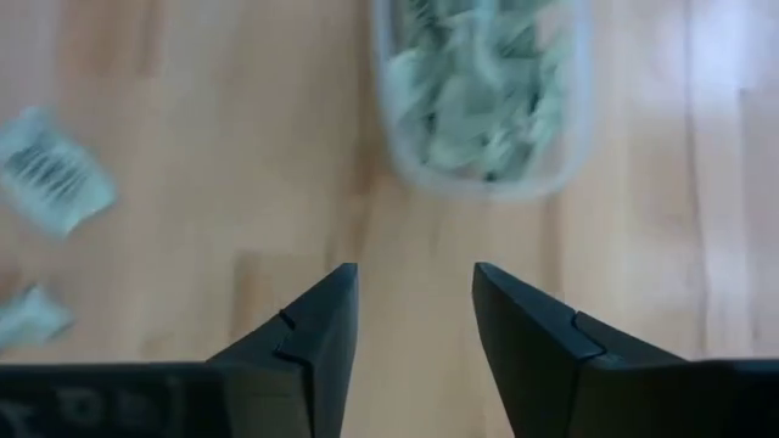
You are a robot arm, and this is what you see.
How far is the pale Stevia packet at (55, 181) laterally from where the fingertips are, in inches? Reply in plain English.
Lining my fingers up with the pale Stevia packet at (55, 181) takes a sideways move of 6.1 inches to the left.

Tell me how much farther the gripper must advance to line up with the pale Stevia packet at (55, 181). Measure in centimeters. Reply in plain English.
Along where the gripper points, the separation between its tips and the pale Stevia packet at (55, 181) is 7.0 centimeters.

